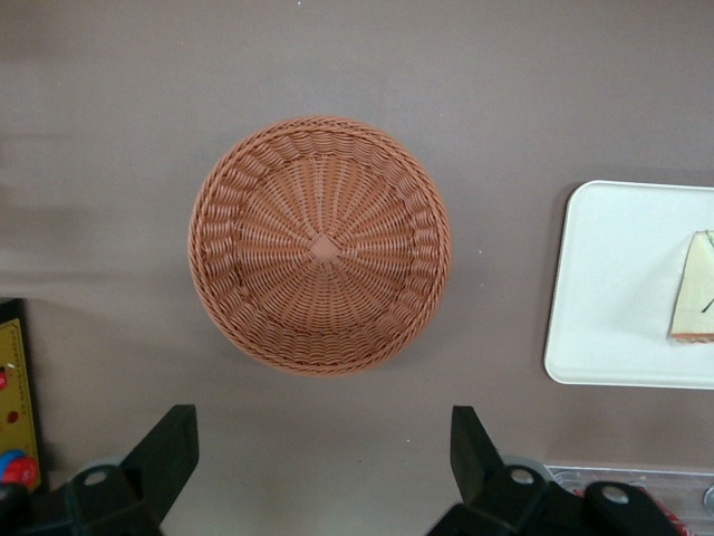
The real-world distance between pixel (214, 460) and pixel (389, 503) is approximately 25.2 cm.
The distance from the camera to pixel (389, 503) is 61.0 cm.
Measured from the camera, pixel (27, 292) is 53.6 cm away.
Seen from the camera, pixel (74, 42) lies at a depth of 48.4 cm.
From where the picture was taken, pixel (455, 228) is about 53.7 cm away.
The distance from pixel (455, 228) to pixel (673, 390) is 38.2 cm.
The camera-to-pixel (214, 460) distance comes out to 58.9 cm.
